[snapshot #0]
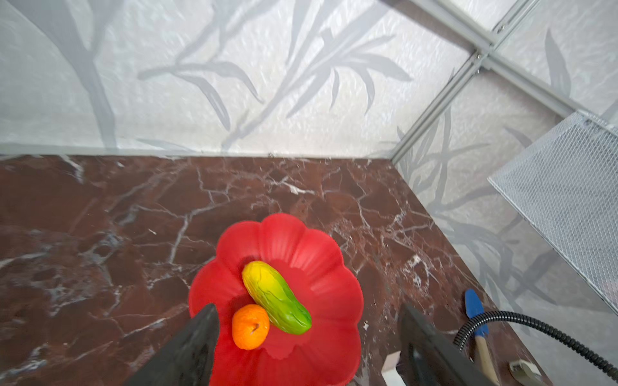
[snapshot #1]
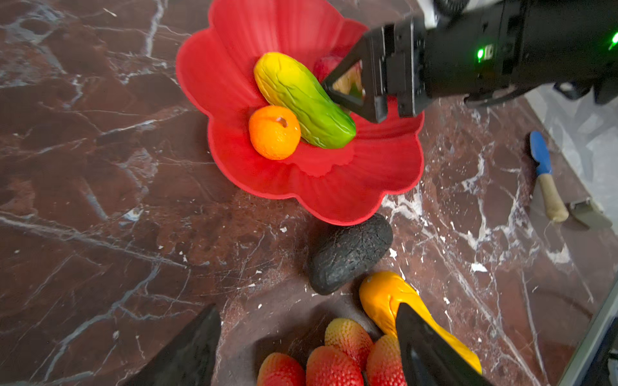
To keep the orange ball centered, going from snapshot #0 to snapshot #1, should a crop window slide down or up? up
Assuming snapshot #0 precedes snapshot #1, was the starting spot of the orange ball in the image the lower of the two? yes
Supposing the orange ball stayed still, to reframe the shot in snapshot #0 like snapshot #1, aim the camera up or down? down
